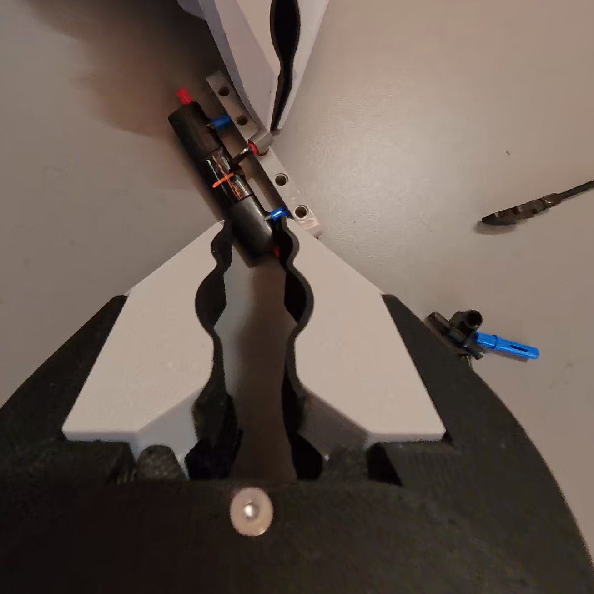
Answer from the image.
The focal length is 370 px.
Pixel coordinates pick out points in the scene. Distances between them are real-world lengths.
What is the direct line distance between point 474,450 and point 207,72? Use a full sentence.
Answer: The distance of point 474,450 from point 207,72 is about 6.8 inches.
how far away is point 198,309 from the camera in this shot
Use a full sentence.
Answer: From the lens, point 198,309 is about 3.5 inches away.
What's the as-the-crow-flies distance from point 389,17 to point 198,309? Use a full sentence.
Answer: Going straight from point 389,17 to point 198,309 covers 6.8 inches.
